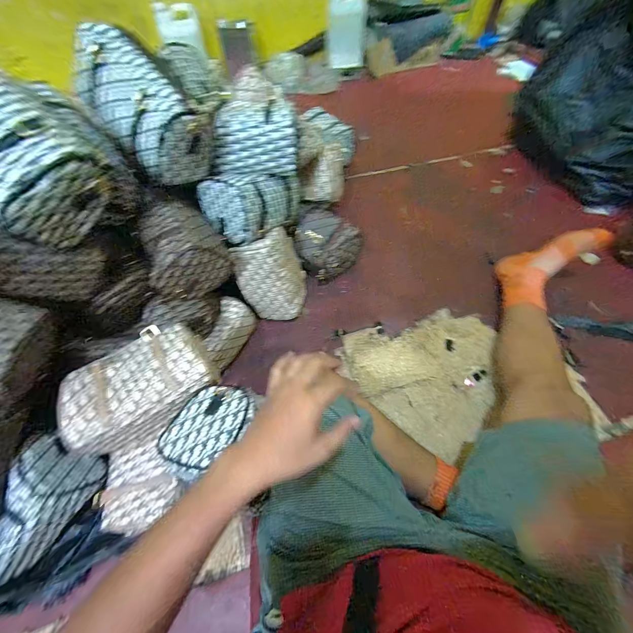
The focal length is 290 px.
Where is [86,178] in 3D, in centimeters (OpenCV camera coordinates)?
(-31.1, -18.8, 38.9)

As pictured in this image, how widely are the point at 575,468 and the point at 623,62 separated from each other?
1.374m

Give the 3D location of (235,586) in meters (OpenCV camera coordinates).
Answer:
(-0.153, 0.510, 0.541)

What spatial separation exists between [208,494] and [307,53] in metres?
2.374

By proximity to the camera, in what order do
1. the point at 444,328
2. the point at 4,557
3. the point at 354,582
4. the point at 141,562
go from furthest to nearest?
the point at 444,328
the point at 4,557
the point at 354,582
the point at 141,562

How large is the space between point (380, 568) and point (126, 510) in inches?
16.49

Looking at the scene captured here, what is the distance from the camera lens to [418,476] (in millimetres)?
527

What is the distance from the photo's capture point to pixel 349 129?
1115mm

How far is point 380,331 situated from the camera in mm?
779

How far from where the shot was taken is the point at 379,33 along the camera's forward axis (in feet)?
6.405

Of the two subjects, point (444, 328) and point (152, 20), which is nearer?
point (444, 328)

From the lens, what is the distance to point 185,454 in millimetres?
404

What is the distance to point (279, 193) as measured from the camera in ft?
2.135

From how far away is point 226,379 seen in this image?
2.333 ft

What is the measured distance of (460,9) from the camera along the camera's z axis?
1.774 m

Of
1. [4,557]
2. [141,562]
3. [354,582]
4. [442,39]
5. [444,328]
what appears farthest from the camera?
[442,39]

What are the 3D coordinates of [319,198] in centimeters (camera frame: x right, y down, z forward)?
(0.8, -34.1, 82.9)

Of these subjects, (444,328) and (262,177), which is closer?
(262,177)

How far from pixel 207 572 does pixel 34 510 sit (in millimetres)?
308

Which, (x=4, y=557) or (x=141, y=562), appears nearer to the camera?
(x=141, y=562)

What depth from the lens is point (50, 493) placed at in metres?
0.465

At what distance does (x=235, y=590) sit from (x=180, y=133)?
82.1cm

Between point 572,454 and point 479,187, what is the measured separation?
86.4cm
